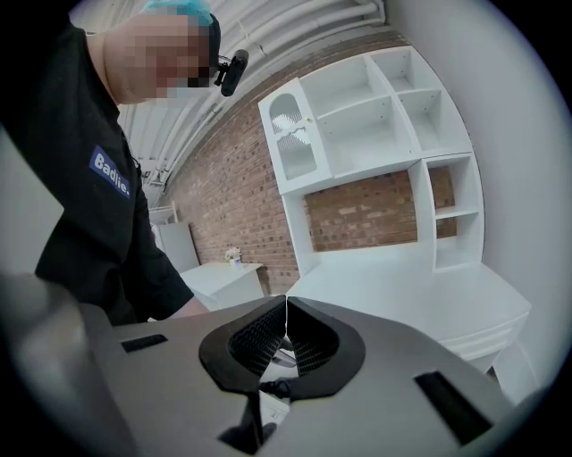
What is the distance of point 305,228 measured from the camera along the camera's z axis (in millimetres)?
912

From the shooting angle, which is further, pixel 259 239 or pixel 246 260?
pixel 246 260

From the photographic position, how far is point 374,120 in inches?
22.28

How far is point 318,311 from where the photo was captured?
0.080m

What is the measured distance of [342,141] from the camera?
0.715 m

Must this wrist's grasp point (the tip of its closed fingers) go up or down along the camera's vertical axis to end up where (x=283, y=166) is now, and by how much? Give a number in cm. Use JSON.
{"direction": "up", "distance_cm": 39.2}

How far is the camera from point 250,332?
0.068 metres

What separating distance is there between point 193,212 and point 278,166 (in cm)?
203.1

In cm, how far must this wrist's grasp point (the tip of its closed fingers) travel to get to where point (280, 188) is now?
68.0

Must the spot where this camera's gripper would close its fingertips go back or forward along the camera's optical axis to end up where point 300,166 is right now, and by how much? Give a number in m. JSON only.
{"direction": "forward", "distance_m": 0.543}

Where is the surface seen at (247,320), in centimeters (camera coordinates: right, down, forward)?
(-2.5, 5.6, 7.1)

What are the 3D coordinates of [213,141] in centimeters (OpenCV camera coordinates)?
(-96.9, -113.8, 144.3)

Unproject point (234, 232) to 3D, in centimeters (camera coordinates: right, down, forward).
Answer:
(-62.7, 4.3, 152.9)

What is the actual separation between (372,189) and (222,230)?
66.13 inches

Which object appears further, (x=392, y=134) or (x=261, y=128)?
(x=261, y=128)

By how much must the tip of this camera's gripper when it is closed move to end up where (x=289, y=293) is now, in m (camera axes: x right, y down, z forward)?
(0.014, 0.279, 0.550)

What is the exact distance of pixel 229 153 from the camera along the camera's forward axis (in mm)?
1330

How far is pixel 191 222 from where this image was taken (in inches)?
83.48

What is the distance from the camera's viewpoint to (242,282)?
1101 mm

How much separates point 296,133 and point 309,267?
31.92 inches

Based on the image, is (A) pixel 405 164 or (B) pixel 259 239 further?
(B) pixel 259 239

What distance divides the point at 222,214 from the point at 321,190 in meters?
1.235

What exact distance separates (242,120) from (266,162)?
2.073 ft

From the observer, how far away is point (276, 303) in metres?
0.096

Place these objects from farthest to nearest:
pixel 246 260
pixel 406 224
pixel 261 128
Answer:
1. pixel 246 260
2. pixel 261 128
3. pixel 406 224

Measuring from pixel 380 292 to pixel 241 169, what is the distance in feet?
4.832

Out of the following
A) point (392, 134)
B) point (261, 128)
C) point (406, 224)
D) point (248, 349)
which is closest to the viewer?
point (248, 349)
